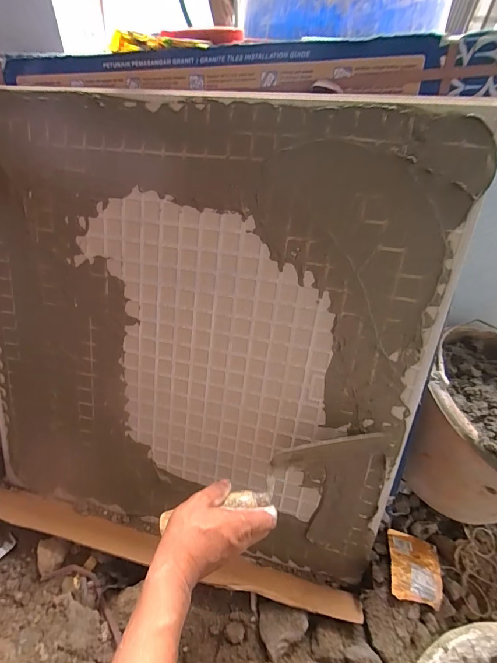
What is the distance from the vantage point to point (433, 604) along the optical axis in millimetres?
456

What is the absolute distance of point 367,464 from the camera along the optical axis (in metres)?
0.433

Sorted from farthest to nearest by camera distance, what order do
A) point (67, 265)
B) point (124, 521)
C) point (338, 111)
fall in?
point (124, 521)
point (67, 265)
point (338, 111)

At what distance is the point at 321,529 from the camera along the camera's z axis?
47.1 centimetres

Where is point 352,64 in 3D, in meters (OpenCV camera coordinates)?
(0.100, -0.260, 0.340)

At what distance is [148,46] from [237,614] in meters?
0.702

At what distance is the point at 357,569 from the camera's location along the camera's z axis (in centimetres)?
47.8

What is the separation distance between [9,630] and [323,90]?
2.456ft

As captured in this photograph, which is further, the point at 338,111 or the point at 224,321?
the point at 224,321

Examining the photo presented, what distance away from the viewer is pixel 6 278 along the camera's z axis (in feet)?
1.469

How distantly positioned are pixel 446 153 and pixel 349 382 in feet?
0.809

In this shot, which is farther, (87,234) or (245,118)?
(87,234)

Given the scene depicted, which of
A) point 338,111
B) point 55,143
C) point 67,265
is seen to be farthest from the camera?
point 67,265

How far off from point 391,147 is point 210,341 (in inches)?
10.91

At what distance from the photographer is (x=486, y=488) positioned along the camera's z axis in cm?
43.7

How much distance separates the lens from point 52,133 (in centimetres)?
37.5

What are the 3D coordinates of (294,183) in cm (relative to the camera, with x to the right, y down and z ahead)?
(4.6, -15.3, 35.6)

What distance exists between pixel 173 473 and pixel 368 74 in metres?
0.543

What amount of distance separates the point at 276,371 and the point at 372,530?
255 mm

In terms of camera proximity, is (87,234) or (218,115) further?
(87,234)

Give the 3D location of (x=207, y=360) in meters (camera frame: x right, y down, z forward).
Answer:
(-0.055, 0.037, 0.433)

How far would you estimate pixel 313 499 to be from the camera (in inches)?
18.21

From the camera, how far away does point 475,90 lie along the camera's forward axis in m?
0.335
